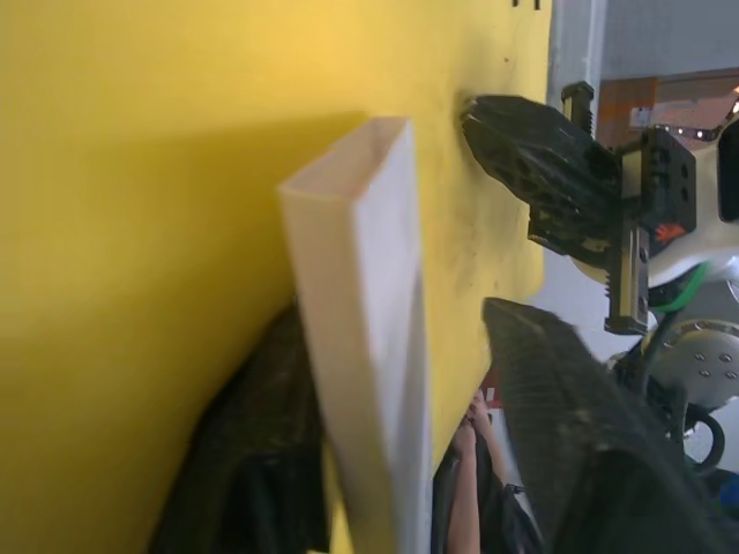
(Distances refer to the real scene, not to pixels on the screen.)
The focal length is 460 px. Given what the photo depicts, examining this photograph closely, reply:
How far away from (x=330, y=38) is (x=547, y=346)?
2.70 inches

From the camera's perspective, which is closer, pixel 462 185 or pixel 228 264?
pixel 228 264

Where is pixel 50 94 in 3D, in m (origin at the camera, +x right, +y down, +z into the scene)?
(-0.034, -0.020, 0.048)

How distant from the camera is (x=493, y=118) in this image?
0.154 meters

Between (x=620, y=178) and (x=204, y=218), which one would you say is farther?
(x=620, y=178)

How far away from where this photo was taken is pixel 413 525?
0.078 metres

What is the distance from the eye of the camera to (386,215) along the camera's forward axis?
0.205 feet

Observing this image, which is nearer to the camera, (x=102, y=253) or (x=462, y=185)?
(x=102, y=253)

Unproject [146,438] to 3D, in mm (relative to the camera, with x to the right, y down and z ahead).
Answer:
(-30, 21, 62)

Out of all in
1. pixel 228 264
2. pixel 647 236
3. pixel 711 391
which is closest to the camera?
pixel 228 264

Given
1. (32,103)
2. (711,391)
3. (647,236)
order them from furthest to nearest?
(711,391), (647,236), (32,103)

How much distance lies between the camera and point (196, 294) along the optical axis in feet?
0.216

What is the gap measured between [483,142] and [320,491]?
0.133m

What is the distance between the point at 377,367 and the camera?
0.057 meters

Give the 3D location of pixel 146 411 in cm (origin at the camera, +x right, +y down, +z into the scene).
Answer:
(-3.0, 1.7, 6.2)

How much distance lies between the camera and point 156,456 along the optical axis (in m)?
0.064

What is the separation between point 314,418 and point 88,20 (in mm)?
54

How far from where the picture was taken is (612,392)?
64mm

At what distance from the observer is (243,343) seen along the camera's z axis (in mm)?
71

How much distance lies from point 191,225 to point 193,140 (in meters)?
0.012

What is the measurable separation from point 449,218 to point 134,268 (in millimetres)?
122

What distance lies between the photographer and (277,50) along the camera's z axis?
7.5 cm

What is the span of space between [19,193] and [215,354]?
0.032 meters
